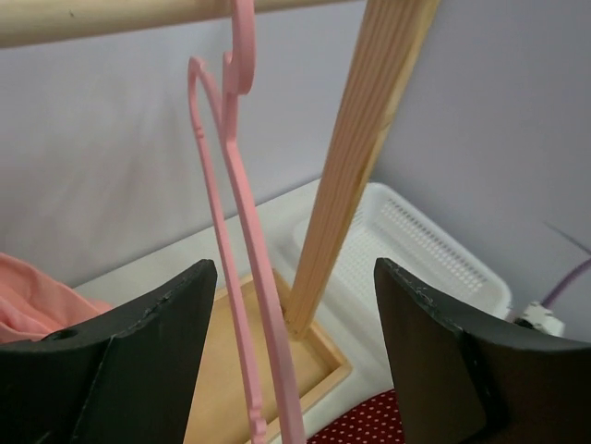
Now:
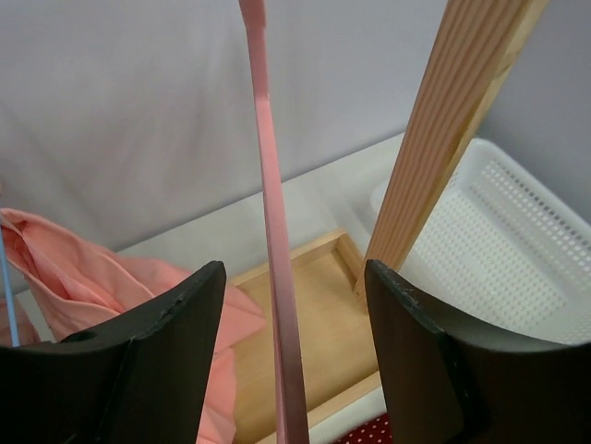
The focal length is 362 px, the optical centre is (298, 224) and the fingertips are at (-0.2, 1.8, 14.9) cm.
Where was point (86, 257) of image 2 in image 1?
[41, 289]
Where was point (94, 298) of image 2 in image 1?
[45, 331]
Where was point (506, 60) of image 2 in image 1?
[387, 119]
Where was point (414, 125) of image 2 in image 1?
[330, 161]
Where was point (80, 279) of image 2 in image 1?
[31, 313]
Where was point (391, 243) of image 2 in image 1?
[315, 269]
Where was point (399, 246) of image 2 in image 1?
[322, 270]
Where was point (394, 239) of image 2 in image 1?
[318, 263]
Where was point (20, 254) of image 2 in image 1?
out of view
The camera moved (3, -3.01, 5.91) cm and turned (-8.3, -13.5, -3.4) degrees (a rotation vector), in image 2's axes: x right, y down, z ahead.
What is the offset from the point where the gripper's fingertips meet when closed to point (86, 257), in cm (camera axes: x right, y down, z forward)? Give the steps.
In image 1: (41, 289)
Lens distortion: small
Corrected for the turn = (41, 289) rotated by (8.3, 13.5, 3.4) degrees = (153, 220)
Disparity in x = 153 - 86 = 67 px
Pixels from centre = 153 - 298 = -145 px
Depth = (focal length * move right - pixels from centre * move ahead) / disparity = (362 * 3 - (-145) * 5.91) / 67 = (1086 - (-856.95)) / 67 = 1942.95 / 67 = 29.0 cm
Right of the camera ≈ -17.2 cm
Down from the camera ≈ 2.6 cm
Offset = (right, down, depth) - fingertips = (-17.2, 2.6, 29.0) - (-0.2, 1.8, 14.9) = (-17.0, 0.8, 14.1) cm
Between the fingers? no
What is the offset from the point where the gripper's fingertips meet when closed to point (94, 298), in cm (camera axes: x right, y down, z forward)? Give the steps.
In image 1: (45, 331)
Lens distortion: small
Corrected for the turn = (45, 331) rotated by (8.3, 13.5, 3.4) degrees = (157, 256)
Disparity in x = 157 - 94 = 63 px
Pixels from centre = 157 - 298 = -141 px
Depth = (focal length * move right - pixels from centre * move ahead) / disparity = (362 * 3 - (-141) * 5.91) / 63 = (1086 - (-833.31)) / 63 = 1919.31 / 63 = 30.5 cm
Right of the camera ≈ -17.4 cm
Down from the camera ≈ 6.2 cm
Offset = (right, down, depth) - fingertips = (-17.4, 6.2, 30.5) - (-0.2, 1.8, 14.9) = (-17.2, 4.4, 15.6) cm
Between the fingers? no
